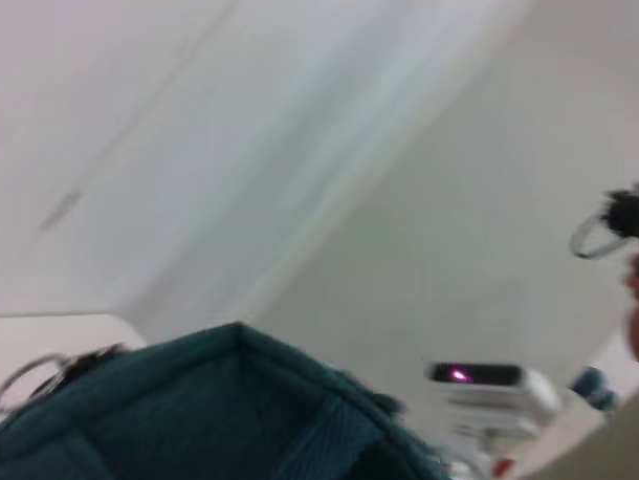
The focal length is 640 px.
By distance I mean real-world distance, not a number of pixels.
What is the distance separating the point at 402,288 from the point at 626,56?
799mm

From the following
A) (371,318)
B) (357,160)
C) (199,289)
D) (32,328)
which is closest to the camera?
(32,328)

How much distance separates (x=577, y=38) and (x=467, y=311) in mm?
728

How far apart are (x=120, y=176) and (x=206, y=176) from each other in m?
0.153

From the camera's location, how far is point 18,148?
0.437 meters

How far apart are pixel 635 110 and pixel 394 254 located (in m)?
0.685

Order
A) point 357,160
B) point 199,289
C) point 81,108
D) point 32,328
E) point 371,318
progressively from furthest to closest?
point 371,318 → point 357,160 → point 199,289 → point 32,328 → point 81,108

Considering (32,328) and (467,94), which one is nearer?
(32,328)

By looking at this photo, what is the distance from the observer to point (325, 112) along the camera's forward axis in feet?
2.842

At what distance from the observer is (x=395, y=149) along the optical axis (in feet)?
4.630

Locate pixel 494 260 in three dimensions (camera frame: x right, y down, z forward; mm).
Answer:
(428, 50, 1565)

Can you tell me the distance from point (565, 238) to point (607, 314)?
0.213 m

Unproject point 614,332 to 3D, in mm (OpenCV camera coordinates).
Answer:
(715, 226, 1565)

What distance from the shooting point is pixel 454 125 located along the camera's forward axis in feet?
5.147

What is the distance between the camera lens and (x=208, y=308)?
1132 mm

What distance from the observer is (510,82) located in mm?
1577

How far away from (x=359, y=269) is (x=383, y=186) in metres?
0.214

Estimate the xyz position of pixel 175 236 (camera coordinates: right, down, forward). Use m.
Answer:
(-0.174, -0.004, 0.769)

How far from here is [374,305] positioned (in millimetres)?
1565

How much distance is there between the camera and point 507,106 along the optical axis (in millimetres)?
1573

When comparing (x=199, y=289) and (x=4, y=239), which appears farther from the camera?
(x=199, y=289)

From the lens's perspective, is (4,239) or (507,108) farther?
(507,108)

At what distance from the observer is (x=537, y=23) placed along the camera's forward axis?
1588mm
